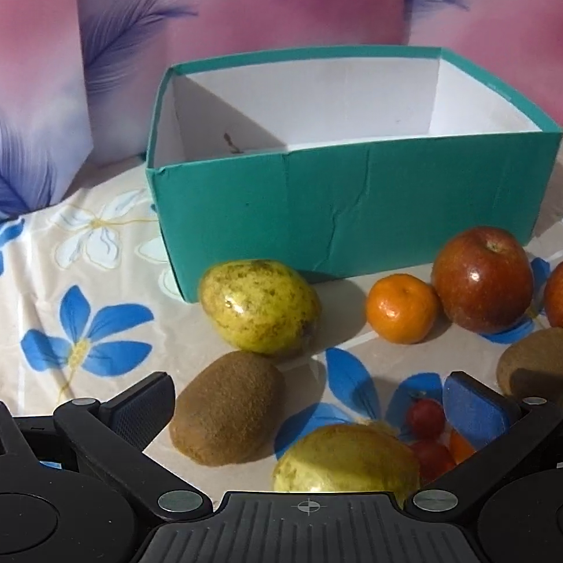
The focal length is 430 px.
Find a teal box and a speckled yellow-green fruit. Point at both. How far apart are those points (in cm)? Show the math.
Teal box: at (336, 161), depth: about 23.1 cm
Speckled yellow-green fruit: at (262, 308), depth: about 22.3 cm
Gap across the image: about 8.8 cm
Depth gap = 23.1 - 22.3 = 0.8 cm
Distance = sqrt(gap across the image^2 + depth gap^2) = sqrt(8.8^2 + 0.8^2) = 8.8 cm
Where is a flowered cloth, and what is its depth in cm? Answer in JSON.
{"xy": [47, 308], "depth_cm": 28.9}
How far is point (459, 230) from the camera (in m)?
0.288
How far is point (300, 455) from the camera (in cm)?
16.7
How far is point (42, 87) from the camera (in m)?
0.325
